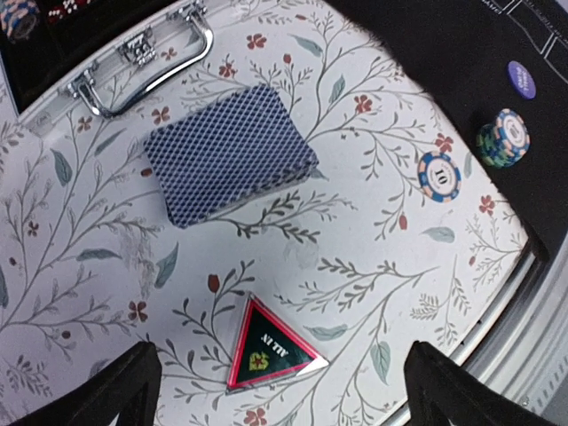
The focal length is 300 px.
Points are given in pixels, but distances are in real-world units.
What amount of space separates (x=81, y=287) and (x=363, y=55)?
273 millimetres

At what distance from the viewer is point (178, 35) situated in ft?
0.673

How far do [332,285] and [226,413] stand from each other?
0.111 metres

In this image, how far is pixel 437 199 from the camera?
0.203 metres

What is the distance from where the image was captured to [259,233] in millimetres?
187

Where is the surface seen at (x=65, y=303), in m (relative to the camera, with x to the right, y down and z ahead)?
(-0.149, 0.065, 0.165)

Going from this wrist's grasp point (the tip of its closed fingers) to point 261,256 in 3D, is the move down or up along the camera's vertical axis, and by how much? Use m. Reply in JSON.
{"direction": "up", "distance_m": 0.023}

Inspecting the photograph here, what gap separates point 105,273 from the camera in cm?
17.2

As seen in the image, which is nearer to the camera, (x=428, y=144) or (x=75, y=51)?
(x=75, y=51)

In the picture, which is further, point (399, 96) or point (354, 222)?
point (399, 96)

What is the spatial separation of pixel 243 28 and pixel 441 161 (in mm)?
187

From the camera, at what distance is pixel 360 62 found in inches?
8.54

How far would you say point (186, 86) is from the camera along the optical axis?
199mm

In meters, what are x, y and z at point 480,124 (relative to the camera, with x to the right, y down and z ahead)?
(0.174, -0.074, 0.219)

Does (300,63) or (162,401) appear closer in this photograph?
(162,401)

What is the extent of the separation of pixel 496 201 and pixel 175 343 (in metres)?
0.268

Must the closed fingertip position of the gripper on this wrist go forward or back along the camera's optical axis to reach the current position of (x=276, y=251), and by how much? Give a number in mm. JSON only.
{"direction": "forward", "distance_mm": 93}

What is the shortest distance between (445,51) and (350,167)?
162 millimetres

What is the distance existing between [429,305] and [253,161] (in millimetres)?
156

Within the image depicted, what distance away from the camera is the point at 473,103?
221 millimetres

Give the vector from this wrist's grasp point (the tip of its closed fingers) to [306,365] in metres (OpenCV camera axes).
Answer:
(0.015, 0.047, 0.081)

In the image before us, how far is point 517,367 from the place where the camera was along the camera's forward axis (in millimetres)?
190

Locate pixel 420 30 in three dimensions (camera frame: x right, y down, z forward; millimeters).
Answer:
(130, -167, 229)

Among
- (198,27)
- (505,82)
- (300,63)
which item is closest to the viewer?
(198,27)

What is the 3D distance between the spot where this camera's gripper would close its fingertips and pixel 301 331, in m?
0.091

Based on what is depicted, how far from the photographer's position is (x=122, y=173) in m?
0.184

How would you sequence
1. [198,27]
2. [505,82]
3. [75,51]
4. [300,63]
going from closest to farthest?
1. [75,51]
2. [198,27]
3. [300,63]
4. [505,82]
